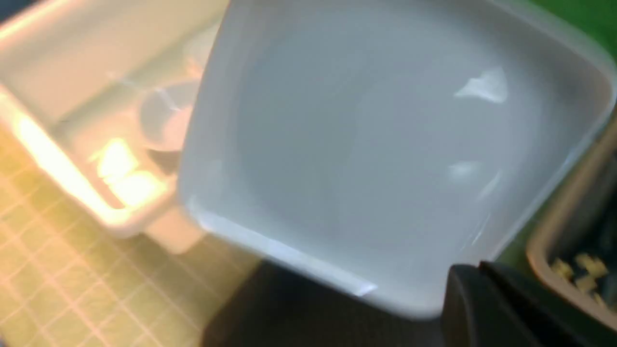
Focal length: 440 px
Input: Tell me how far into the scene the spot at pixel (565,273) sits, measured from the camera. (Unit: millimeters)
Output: 475 millimeters
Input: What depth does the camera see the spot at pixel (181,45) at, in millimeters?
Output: 774 millimeters
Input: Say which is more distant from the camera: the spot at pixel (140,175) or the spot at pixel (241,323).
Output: The spot at pixel (140,175)
